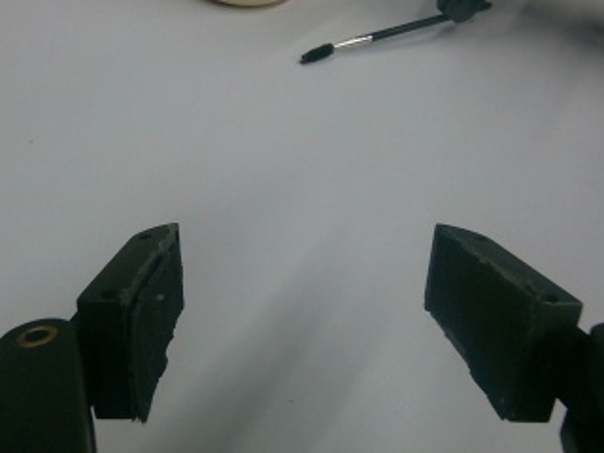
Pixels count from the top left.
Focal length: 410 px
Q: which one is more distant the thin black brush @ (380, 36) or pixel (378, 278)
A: The thin black brush @ (380, 36)
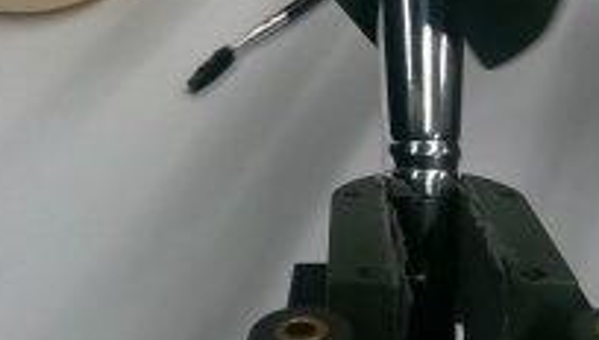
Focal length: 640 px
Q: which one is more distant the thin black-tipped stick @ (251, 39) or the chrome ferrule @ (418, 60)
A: The thin black-tipped stick
